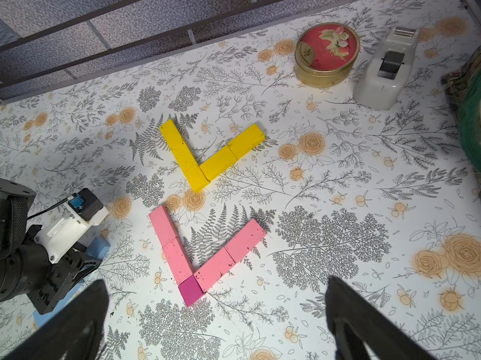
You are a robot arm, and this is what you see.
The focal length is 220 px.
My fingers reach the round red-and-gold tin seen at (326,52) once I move 185 mm to the right, 81 mm up and 352 mm forward.
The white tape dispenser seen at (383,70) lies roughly 394 mm from the fingertips.
